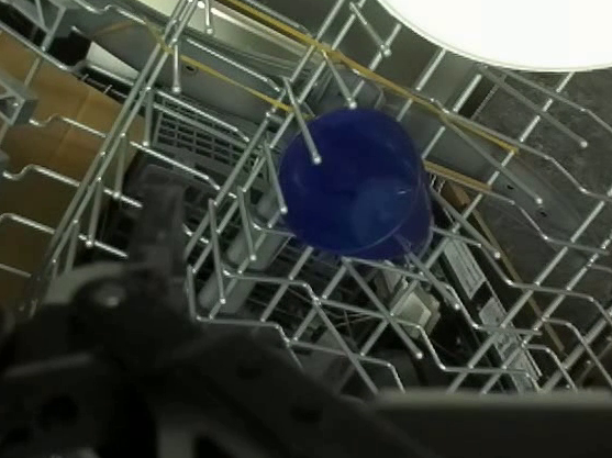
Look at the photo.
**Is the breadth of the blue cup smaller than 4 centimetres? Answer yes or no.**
no

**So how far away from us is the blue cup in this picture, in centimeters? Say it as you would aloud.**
forty-one centimetres

